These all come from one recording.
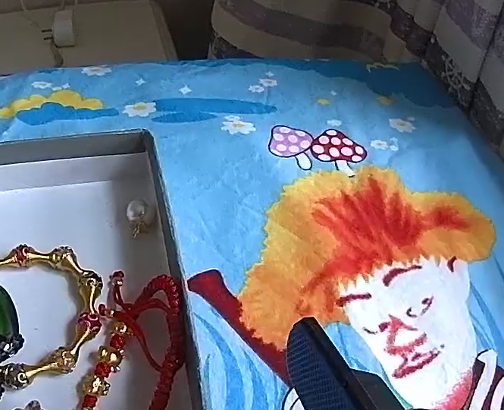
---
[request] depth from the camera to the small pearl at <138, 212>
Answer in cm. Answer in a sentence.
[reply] The depth is 22.1 centimetres.
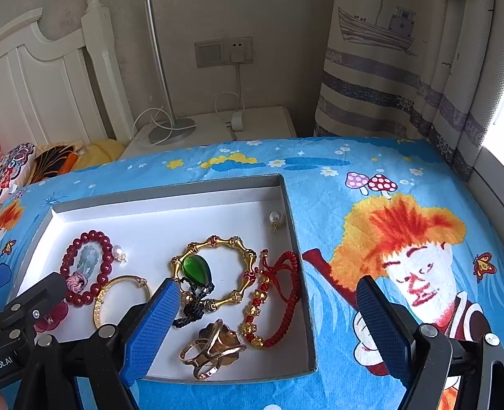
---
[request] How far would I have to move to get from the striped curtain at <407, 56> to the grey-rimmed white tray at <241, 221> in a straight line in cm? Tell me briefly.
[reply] approx 45.5 centimetres
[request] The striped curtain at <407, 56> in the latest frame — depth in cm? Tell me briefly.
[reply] Roughly 34.6 centimetres.
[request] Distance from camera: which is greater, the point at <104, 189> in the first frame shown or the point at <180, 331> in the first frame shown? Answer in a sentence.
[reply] I'd go with the point at <104, 189> in the first frame shown.
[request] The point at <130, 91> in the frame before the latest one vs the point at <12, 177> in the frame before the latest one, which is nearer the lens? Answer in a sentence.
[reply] It's the point at <12, 177> in the frame before the latest one.
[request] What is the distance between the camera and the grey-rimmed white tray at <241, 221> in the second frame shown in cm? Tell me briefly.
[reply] Roughly 22.9 centimetres from the viewpoint.
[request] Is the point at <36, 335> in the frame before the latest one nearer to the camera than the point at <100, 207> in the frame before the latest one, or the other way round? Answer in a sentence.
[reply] I'd say the point at <36, 335> in the frame before the latest one.
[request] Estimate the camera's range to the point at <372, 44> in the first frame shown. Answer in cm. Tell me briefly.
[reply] About 51.5 centimetres.
